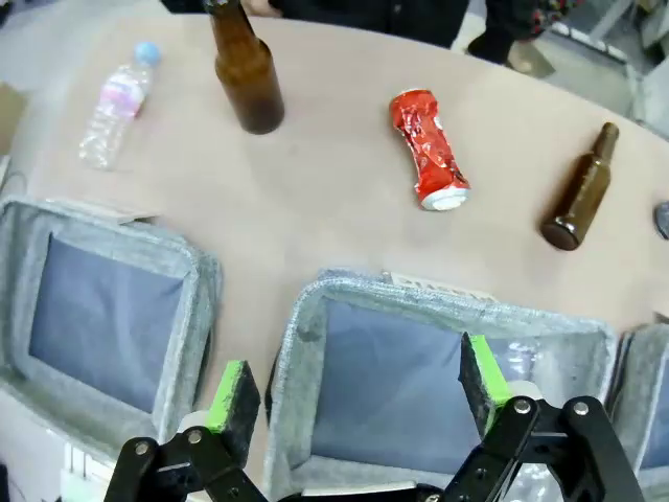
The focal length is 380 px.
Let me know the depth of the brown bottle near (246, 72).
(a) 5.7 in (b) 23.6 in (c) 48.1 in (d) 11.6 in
d
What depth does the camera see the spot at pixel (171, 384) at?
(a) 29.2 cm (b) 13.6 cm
a
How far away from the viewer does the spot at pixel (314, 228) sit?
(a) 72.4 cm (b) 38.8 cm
b
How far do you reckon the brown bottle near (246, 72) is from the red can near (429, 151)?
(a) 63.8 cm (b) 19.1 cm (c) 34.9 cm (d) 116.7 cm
b
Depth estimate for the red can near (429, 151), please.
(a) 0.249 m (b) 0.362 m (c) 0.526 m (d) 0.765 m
b
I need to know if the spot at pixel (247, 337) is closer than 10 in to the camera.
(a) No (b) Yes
a
